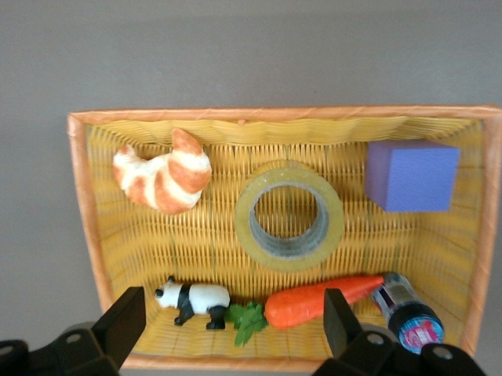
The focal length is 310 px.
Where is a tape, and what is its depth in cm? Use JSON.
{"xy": [300, 252], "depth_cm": 32.3}
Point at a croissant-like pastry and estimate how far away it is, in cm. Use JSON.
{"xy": [166, 183], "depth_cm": 30.1}
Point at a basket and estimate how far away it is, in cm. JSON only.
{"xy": [138, 244], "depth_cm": 36.0}
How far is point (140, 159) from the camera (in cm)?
32.1
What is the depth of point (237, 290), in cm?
38.0
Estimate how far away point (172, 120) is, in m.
0.28
